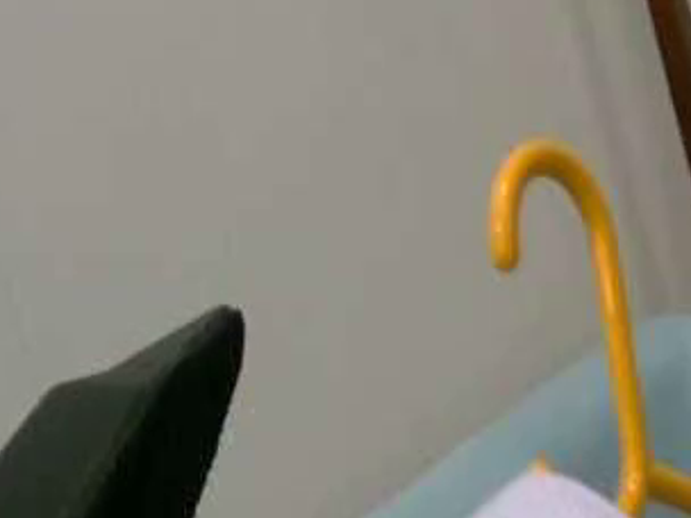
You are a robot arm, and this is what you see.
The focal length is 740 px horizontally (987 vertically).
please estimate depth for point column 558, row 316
Approximately 0.859 metres.
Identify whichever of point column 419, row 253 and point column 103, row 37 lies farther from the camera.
Point column 419, row 253.
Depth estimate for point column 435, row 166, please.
Approximately 0.794 metres.
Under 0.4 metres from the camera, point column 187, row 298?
No.
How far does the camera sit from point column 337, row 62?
Approximately 0.761 metres.
